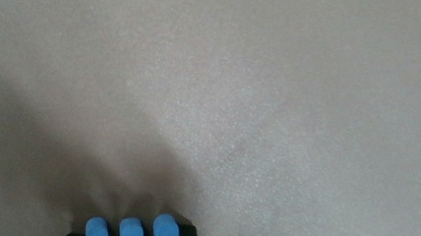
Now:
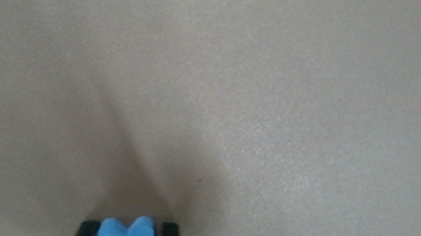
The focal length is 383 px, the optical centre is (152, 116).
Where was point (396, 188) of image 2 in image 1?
out of view
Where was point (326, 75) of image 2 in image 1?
out of view
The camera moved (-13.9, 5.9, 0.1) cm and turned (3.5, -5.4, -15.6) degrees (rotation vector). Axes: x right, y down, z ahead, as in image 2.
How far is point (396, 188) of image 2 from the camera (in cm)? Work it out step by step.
Match in image 1: out of view, so can't triangulate
Estimated depth: about 15.1 cm
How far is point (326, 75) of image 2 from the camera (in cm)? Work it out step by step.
Match in image 1: out of view, so can't triangulate
Estimated depth: about 14.4 cm
